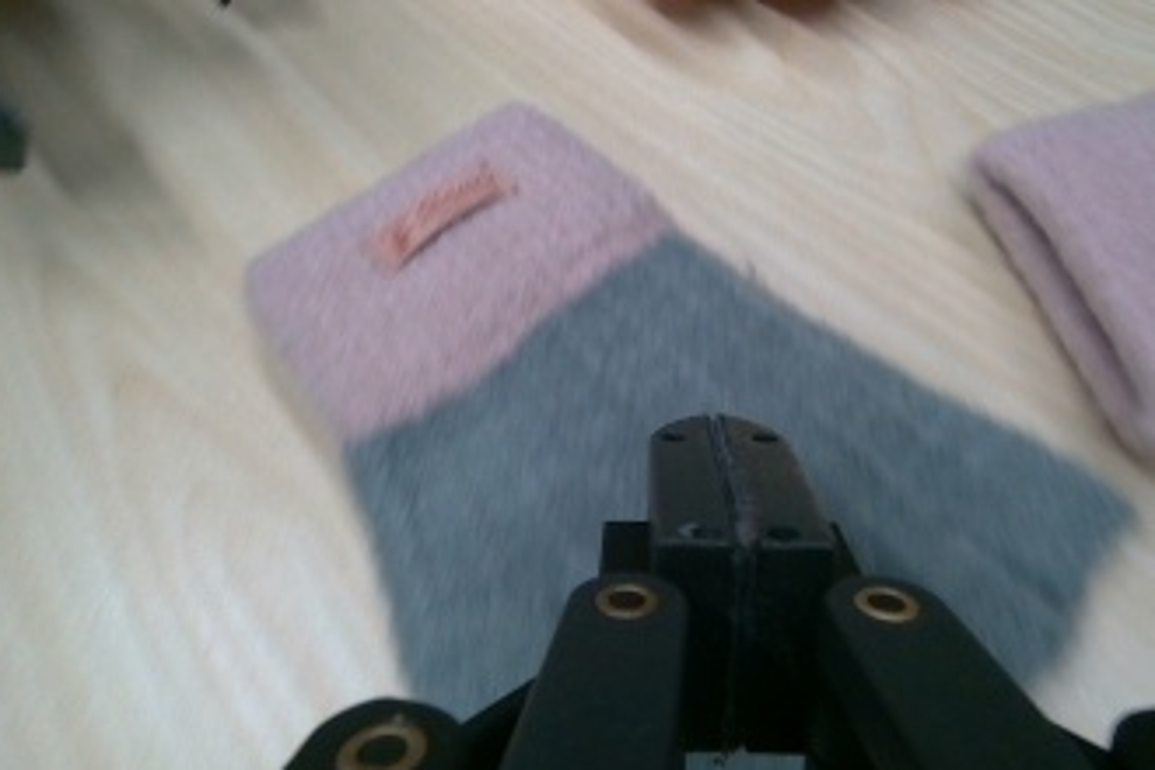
Depth reading at the pink cuff? Round it. Say it as you would aloud.
Sixteen centimetres.

The pink cuff length? Round it. Say it as you would aloud.
Eight centimetres.

